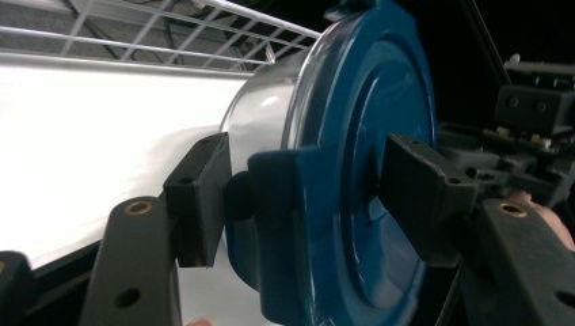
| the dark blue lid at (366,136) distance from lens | 0.103 meters |
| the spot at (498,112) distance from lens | 0.233 meters |
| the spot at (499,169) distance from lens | 0.168 meters |
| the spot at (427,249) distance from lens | 0.083 meters |
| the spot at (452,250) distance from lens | 0.081 meters |
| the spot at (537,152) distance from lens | 0.200 meters |
